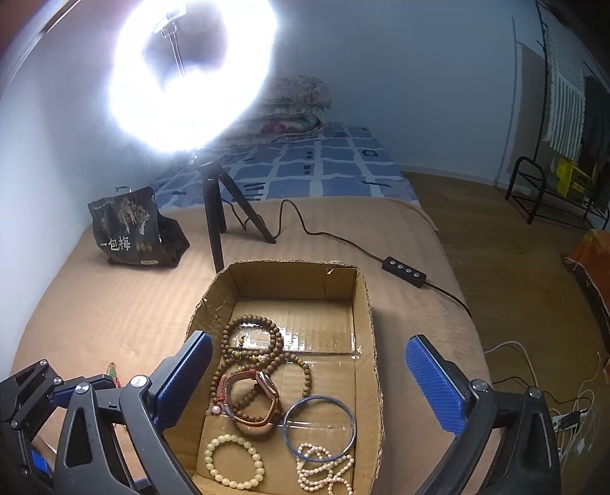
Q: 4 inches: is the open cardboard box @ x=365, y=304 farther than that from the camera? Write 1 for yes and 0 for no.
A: 1
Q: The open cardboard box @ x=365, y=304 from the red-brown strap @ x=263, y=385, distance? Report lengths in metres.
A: Somewhere around 0.128 metres.
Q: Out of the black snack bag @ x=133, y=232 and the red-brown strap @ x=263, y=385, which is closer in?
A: Pretty sure it's the red-brown strap.
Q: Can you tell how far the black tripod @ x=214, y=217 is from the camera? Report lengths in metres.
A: Looks like 0.326 metres.
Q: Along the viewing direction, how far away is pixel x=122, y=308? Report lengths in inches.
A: 12.2 inches, roughly.
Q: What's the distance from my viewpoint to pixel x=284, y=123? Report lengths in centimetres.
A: Roughly 91.0 centimetres.
